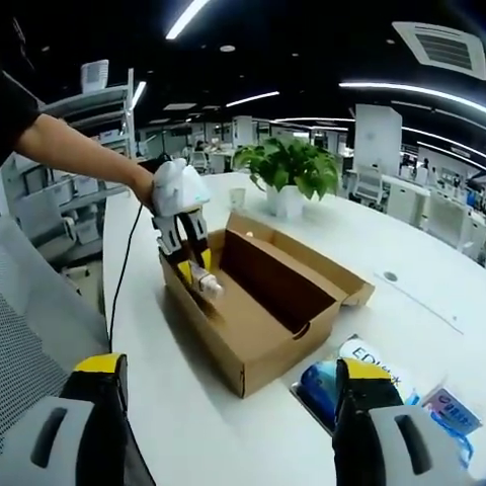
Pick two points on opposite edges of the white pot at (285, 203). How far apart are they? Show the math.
Real size ≈ 13.9 cm
Opposite edges: (267, 201), (304, 201)
Size in pixels = 304 − 267 = 37 px
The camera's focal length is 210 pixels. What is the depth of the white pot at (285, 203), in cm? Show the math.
Depth = focal length × real size / size in pixels = 210 × 13.9 / 37 = 78.9 cm
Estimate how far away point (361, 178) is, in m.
2.72
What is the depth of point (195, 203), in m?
0.28
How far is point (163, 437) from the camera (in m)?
0.18
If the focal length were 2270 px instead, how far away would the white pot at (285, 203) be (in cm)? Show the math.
Depth = focal length × real size / size in pixels = 2270 × 13.9 / 37 = 852.8 cm
